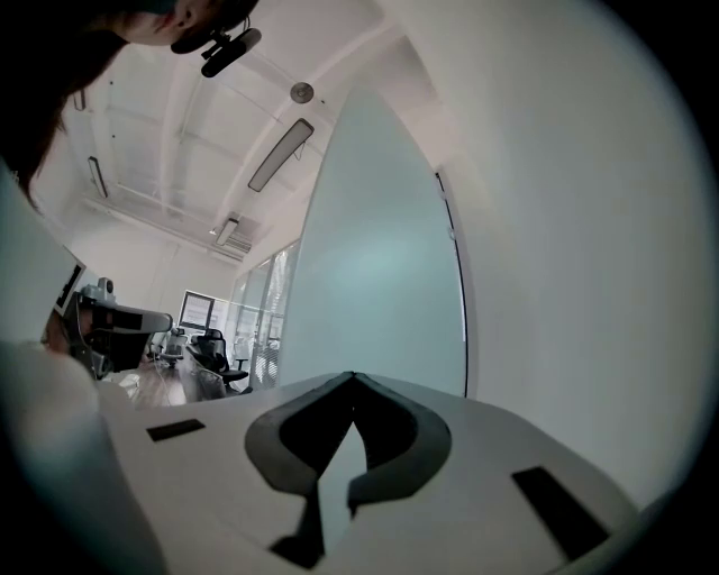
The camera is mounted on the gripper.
[request] Work out how far the spot at [245, 164] is from the camera's viewpoint.
a. 208 centimeters b. 143 centimeters
[reply] a
[request] What's the distance to the spot at [240, 256] from the camera position?
a. 728 centimeters b. 388 centimeters
[reply] b
[request] What's the distance to the spot at [470, 236] from the camera position?
a. 179 centimeters b. 85 centimeters c. 124 centimeters d. 59 centimeters
[reply] b
[request] Let me know the depth of the spot at [230, 190].
a. 148 centimeters b. 251 centimeters c. 425 centimeters d. 87 centimeters
[reply] b
[request] Now find how far the spot at [230, 190] is from the spot at [256, 161].
a. 94 centimeters b. 176 centimeters
[reply] a
[request] Estimate the true distance between the spot at [465, 200] and the spot at [464, 188].
a. 20 centimeters b. 11 centimeters
[reply] b
